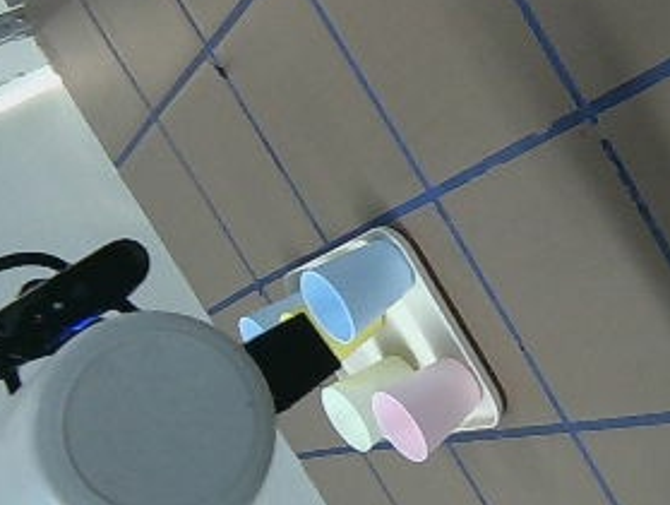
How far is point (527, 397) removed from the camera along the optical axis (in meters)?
0.98

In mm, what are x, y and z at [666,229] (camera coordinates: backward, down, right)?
(-726, -15, 221)

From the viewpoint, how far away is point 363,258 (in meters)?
1.03

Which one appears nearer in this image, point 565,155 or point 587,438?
point 565,155

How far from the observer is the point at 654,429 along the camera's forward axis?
0.85 metres

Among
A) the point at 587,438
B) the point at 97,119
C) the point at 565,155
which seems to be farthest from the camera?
the point at 97,119

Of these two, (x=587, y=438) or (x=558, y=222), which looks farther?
(x=587, y=438)

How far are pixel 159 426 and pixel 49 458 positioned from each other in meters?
0.04

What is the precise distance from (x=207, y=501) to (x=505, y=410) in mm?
669

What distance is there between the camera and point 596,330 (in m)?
0.85

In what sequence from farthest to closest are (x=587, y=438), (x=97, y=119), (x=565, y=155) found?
(x=97, y=119), (x=587, y=438), (x=565, y=155)

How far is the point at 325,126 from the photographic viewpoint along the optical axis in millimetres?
1041

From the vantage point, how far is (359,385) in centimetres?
112.2

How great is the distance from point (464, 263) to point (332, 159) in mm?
183

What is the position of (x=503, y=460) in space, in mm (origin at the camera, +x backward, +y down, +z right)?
(-1079, 203, 164)

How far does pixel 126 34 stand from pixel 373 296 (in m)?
0.50

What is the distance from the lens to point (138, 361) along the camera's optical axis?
15.98 inches

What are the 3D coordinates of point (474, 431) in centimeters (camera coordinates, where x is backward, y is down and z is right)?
(-110.0, 17.8, 13.8)

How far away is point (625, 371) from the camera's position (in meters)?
0.84

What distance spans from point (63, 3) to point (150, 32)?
0.739 feet

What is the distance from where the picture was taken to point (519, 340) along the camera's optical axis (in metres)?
0.95

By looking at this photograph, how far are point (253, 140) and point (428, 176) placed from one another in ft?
0.97

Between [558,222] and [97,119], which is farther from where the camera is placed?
[97,119]
